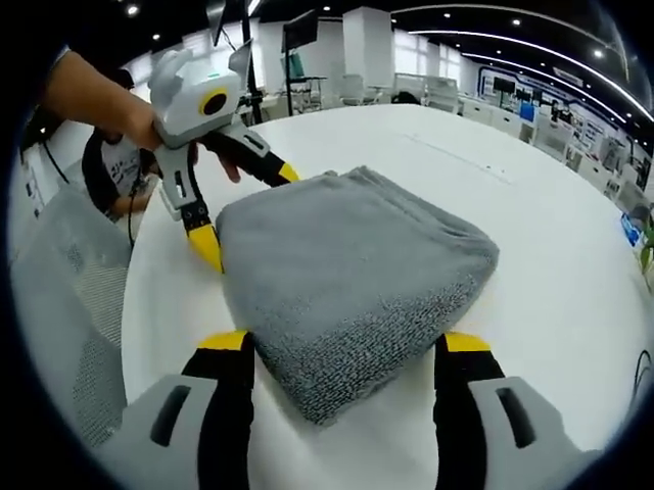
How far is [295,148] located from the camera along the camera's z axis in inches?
15.98

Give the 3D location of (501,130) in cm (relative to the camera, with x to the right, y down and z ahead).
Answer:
(183.5, -123.8, 169.0)

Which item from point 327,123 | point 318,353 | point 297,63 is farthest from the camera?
point 297,63

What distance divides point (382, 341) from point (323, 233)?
89 millimetres

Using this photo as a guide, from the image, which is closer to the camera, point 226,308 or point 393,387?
point 393,387

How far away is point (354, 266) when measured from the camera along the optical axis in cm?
12.8

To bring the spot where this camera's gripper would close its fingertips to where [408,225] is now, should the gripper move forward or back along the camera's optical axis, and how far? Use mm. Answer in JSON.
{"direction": "forward", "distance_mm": 28}

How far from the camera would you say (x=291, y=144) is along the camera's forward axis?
431 millimetres

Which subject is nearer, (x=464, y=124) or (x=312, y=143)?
(x=312, y=143)

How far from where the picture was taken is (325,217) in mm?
167

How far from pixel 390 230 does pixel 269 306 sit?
0.10m

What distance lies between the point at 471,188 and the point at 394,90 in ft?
9.47

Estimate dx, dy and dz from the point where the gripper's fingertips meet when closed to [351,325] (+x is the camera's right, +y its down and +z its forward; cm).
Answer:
(-0.5, -1.6, -3.3)

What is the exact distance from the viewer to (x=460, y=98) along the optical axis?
6.492 ft

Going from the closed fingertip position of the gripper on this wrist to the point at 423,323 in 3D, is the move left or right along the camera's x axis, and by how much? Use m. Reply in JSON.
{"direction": "right", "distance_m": 0.029}

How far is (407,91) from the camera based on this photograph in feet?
7.38

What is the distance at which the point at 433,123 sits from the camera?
0.60m

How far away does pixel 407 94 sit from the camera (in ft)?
6.80

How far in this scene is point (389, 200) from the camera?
0.18 metres

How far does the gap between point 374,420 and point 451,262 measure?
10.3cm

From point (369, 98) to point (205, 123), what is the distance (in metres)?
3.79

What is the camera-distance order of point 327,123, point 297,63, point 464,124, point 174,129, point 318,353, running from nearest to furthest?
point 318,353
point 174,129
point 327,123
point 464,124
point 297,63

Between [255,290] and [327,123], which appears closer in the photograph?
[255,290]

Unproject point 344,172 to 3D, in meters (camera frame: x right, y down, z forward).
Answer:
(0.010, -0.100, 0.308)

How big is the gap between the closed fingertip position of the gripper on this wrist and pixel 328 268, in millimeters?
42

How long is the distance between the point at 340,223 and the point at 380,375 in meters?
0.11

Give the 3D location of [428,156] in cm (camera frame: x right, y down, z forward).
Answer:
(16.5, -15.2, 35.1)
